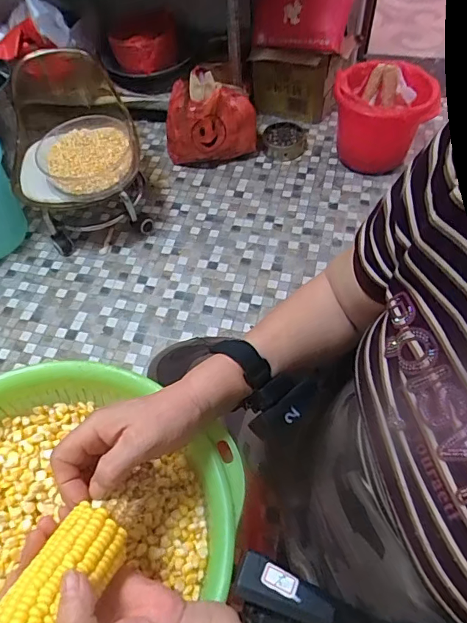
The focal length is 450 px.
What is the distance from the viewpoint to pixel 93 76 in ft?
4.649

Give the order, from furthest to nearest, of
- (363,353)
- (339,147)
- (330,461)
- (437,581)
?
1. (339,147)
2. (330,461)
3. (363,353)
4. (437,581)

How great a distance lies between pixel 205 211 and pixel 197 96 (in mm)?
319

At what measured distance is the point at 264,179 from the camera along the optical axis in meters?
1.407

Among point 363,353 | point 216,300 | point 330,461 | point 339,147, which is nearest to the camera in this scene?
point 363,353

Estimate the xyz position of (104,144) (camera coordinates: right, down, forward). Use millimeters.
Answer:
(-336, -437, 1183)

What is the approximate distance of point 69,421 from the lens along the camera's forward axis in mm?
465

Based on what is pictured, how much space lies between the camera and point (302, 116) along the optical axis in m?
1.473

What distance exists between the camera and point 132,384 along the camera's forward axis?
45.0 centimetres

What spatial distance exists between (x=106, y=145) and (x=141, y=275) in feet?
1.142

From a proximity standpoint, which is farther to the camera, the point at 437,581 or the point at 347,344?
the point at 347,344

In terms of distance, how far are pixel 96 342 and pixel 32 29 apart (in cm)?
91.9

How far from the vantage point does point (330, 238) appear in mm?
1263

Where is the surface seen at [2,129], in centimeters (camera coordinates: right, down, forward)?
(-71.0, -55.9, 139.2)

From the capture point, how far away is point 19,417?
466mm

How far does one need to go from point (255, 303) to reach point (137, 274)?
0.348 meters

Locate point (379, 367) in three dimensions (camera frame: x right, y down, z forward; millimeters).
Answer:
(110, 42, 340)

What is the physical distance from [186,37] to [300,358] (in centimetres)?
130.5

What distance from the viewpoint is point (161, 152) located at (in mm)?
1524

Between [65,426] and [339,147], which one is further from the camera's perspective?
[339,147]

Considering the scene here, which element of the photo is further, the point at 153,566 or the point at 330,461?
the point at 330,461

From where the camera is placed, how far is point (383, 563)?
38.2 cm

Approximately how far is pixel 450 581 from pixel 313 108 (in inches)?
56.98
